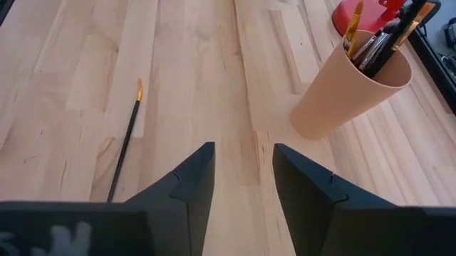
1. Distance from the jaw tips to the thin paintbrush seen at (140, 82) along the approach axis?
8.4 inches
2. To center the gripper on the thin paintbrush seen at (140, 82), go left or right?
left
